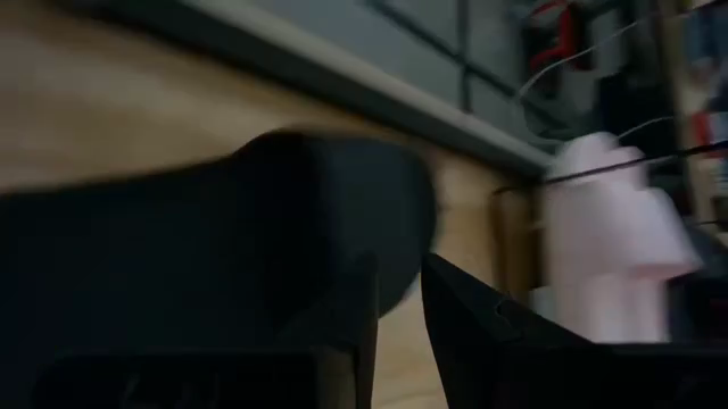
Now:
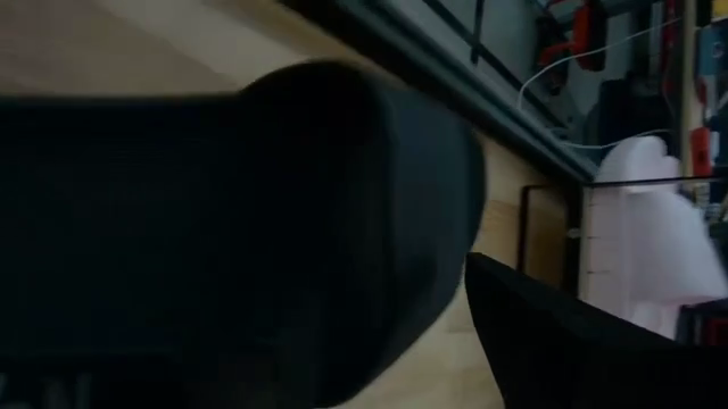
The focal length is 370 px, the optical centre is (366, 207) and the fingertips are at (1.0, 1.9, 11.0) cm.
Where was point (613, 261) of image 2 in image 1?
[571, 245]
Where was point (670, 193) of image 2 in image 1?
[614, 180]
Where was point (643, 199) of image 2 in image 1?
[589, 189]
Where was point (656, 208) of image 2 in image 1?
[601, 195]
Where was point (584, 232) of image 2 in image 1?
[544, 223]
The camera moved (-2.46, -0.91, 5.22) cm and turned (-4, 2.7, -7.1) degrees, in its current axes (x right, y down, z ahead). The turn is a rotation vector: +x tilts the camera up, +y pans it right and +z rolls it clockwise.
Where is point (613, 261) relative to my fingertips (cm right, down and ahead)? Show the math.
In image 1: (571, 245)
Lens distortion: small
With the camera's turn undone = (571, 245) rotated by (4, -2.7, 7.1) degrees = (543, 242)
Shift in x = 543 - 613 = -70 px
Pixels from centre = 543 - 366 = 177 px
Depth = (focal length × move right - pixels from centre × move ahead) / shift = (370 × (-2.46) - 177 × 5.22) / (-70) = (-910.2 - 923.94) / (-70) = -1834.14 / (-70) = 26.2 cm
Right of the camera ≈ 17.8 cm
Down from the camera ≈ 3.9 cm
Offset = (right, down, depth) - fingertips = (17.8, 3.9, 26.2) - (1.0, 1.9, 11.0) = (16.8, 2.0, 15.2) cm
Between the fingers? no
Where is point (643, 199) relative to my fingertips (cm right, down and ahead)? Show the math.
In image 1: (589, 189)
Lens distortion: small
With the camera's turn undone = (589, 189) rotated by (4, -2.7, 7.1) degrees = (569, 190)
Shift in x = 569 - 643 = -74 px
Pixels from centre = 569 - 366 = 203 px
Depth = (focal length × move right - pixels from centre × move ahead) / shift = (370 × (-2.46) - 203 × 5.22) / (-74) = (-910.2 - 1059.66) / (-74) = -1969.86 / (-74) = 26.6 cm
Right of the camera ≈ 20.2 cm
Down from the camera ≈ -0.6 cm
Offset = (right, down, depth) - fingertips = (20.2, -0.6, 26.6) - (1.0, 1.9, 11.0) = (19.2, -2.5, 15.6) cm
Between the fingers? no
